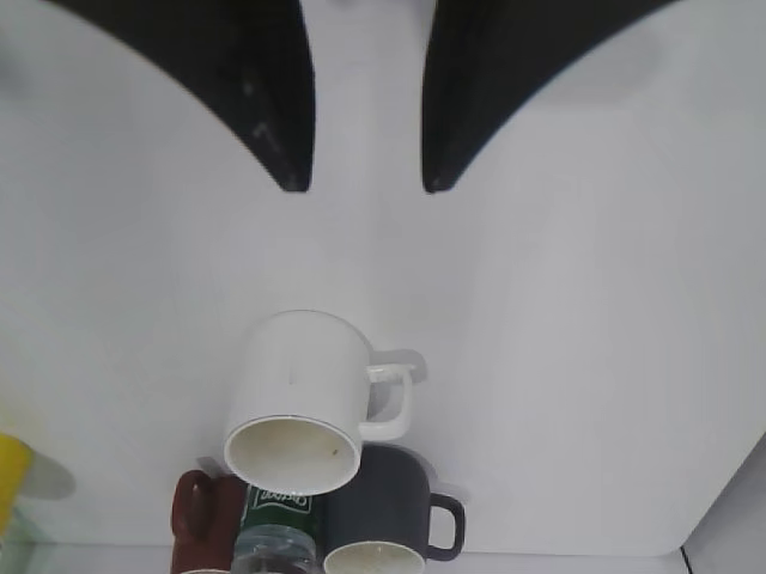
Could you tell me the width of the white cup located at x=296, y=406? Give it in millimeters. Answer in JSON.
{"value_mm": 105}
